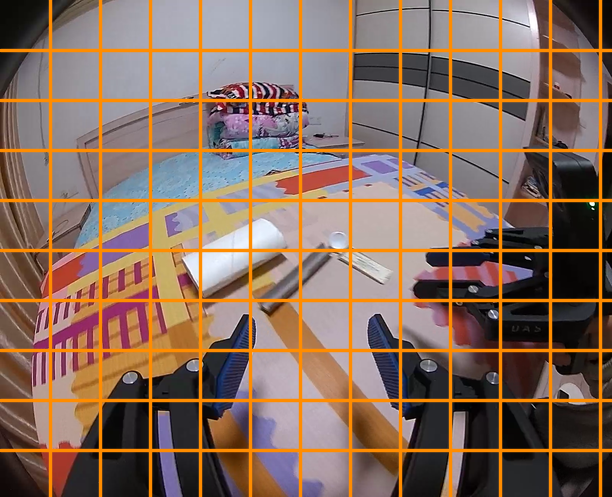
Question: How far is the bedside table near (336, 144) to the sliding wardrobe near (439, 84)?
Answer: 103.3 centimetres

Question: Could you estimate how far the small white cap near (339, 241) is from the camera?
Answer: 25.8 centimetres

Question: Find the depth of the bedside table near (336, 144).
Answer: 180.7 centimetres

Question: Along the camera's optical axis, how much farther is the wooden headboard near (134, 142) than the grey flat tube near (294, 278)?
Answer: 93.8 centimetres

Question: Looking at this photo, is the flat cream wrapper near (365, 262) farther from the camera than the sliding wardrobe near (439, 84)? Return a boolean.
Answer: False

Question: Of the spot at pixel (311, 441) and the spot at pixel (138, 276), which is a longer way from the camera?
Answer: The spot at pixel (138, 276)

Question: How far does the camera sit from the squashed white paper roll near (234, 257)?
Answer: 20.7 centimetres

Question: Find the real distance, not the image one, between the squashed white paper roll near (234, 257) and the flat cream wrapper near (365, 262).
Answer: 13.5 centimetres

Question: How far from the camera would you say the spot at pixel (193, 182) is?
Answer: 104.8 centimetres

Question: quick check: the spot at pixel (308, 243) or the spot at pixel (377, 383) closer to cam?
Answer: The spot at pixel (377, 383)

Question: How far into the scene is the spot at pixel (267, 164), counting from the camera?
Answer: 121.0 centimetres

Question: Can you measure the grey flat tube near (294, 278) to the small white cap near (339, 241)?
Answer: 7.3 centimetres

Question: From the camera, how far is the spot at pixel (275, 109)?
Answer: 130.2 centimetres

